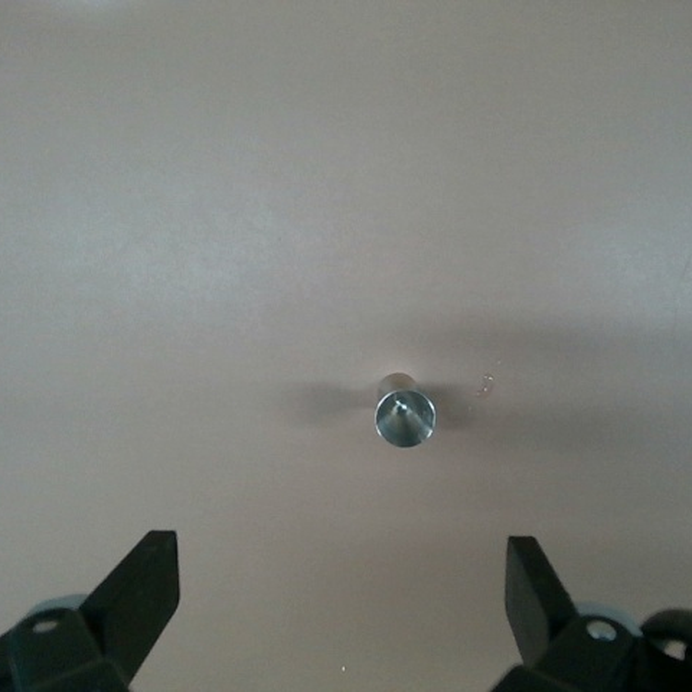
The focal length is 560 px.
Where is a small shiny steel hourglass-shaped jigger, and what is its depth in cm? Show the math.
Location: (402, 413)
Edges: (376, 410), (434, 410)
Size in the image = 434 - 376 = 58 px
Actual size: about 4.6 cm
Distance = focal length * actual size / size in the image = 560 * 4.6 / 58 = 44.4 cm
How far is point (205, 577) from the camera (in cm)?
58.0
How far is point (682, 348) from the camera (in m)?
0.56
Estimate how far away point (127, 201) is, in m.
0.54
